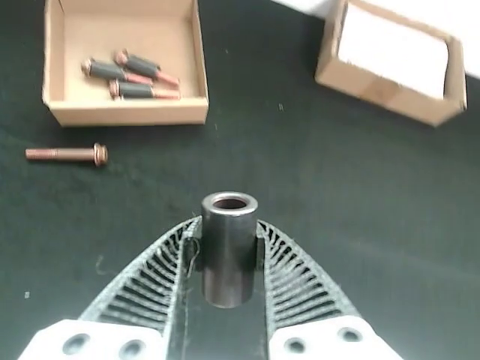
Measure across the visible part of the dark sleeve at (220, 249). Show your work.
Real size ≈ 2.0 cm
Edge pixels: (200, 248), (256, 251)
Apparent size = sqrt((256 - 200)^2 + (251 - 248)^2) = 56 px
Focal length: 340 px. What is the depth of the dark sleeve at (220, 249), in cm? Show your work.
Depth = focal length * real size / apparent size = 340 * 2.0 / 56 = 12.1 cm
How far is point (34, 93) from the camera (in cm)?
36.0
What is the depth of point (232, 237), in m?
0.115
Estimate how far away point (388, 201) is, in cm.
41.4
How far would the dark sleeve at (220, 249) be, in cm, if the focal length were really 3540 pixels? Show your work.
Depth = focal length * real size / apparent size = 3540 * 2.0 / 56 = 126.4 cm
